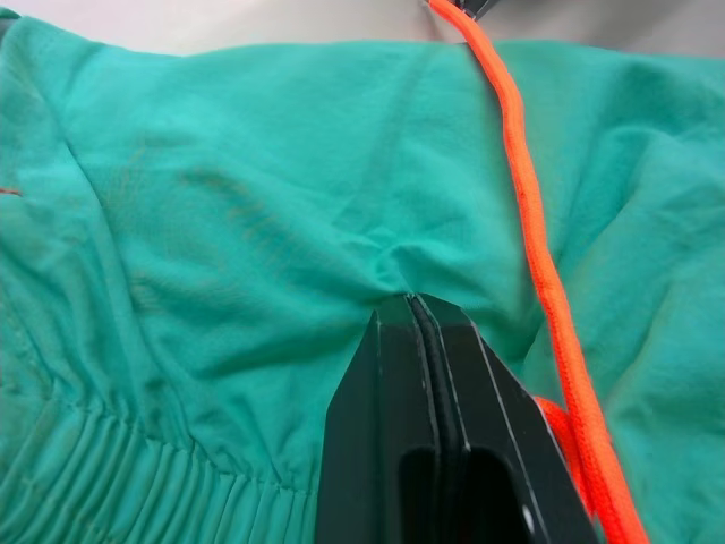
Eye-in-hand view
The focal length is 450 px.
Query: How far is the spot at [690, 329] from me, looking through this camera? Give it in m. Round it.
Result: 0.08 meters
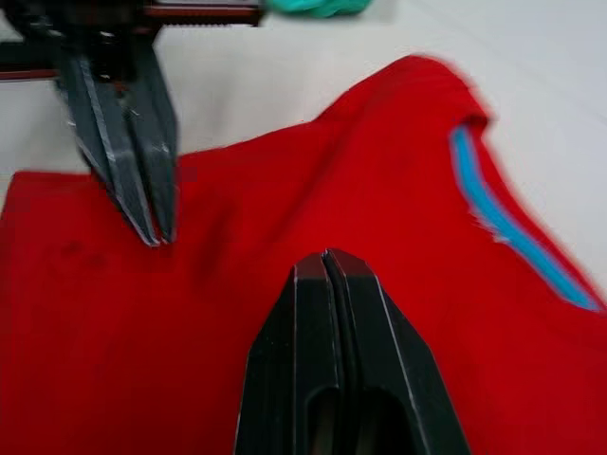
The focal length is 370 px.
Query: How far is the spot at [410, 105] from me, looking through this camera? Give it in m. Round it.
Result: 0.20 meters
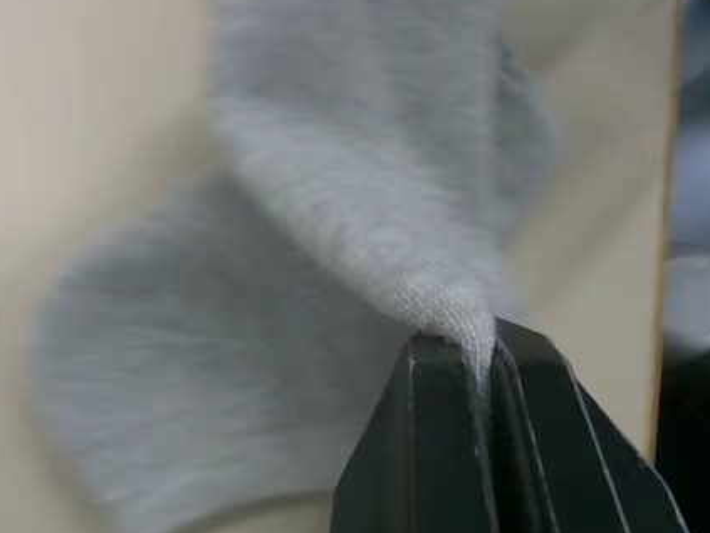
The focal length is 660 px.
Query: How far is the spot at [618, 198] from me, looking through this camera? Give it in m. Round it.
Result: 0.21 meters
